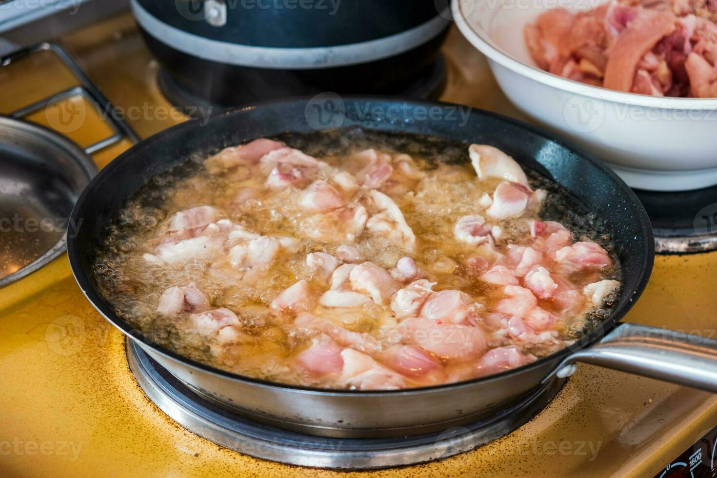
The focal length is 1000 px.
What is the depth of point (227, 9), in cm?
66.8
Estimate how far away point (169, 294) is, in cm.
54.8
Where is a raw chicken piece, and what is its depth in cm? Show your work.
Pixel: (444, 338)
Edges: (396, 328), (485, 348)
Size in pixels = sqrt((485 - 396)**2 + (348 - 328)**2) = 91 px
Physical size ~ 4.7 cm
Distance from the camera = focal length * physical size / size in pixels = 1000 * 4.7 / 91 = 51.6 cm
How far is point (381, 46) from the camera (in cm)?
70.0
